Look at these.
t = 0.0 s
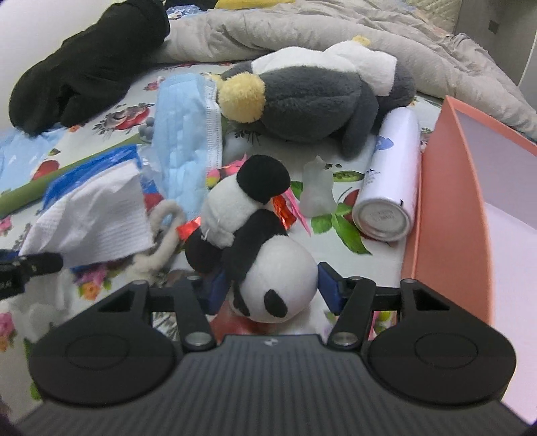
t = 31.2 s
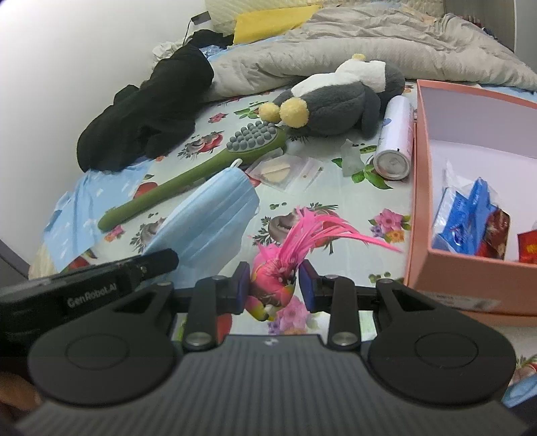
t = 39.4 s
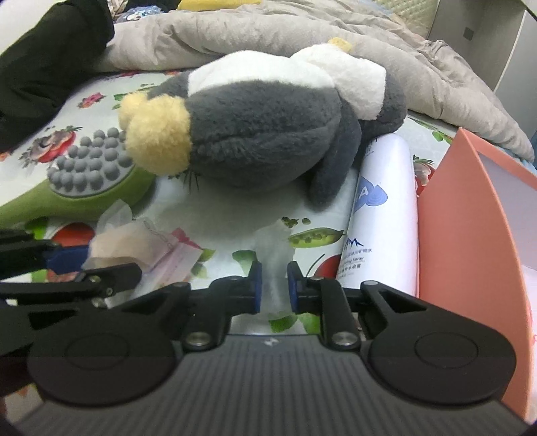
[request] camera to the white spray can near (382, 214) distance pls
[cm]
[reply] 17.6 cm.
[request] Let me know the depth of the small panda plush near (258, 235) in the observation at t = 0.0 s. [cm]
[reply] The camera is 14.0 cm from the small panda plush near (258, 235) in the observation at t = 0.0 s.
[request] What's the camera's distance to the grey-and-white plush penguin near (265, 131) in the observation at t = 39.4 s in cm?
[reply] It's about 14.5 cm away.
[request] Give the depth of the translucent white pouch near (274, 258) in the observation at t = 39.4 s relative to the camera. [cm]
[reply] 14.9 cm.
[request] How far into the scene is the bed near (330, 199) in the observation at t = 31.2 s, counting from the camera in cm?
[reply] About 37.5 cm.
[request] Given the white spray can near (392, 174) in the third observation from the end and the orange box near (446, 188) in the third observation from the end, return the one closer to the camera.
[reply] The orange box, I think.
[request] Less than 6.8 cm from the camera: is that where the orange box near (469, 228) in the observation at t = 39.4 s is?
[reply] No.
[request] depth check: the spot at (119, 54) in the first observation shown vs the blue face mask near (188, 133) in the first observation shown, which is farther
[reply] The spot at (119, 54) in the first observation shown, I'd say.
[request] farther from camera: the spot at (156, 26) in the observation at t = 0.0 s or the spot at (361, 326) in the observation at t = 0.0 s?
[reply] The farther one is the spot at (156, 26) in the observation at t = 0.0 s.
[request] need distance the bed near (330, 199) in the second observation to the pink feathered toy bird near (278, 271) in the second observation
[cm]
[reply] I'd say 25.7 cm.
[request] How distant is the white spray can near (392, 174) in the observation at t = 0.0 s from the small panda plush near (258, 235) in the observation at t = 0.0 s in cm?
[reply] I'd say 15.6 cm.
